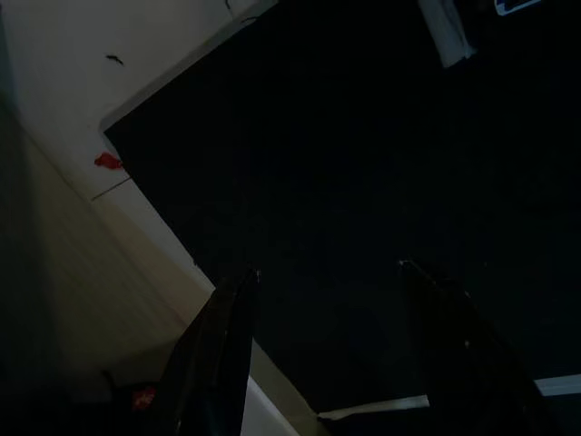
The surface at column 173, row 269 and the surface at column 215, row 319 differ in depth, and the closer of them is the surface at column 215, row 319.
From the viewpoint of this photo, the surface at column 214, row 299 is 87 mm away.
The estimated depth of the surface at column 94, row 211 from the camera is 854 mm.
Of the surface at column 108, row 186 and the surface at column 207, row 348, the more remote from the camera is the surface at column 108, row 186.
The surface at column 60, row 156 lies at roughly 804 mm from the camera.
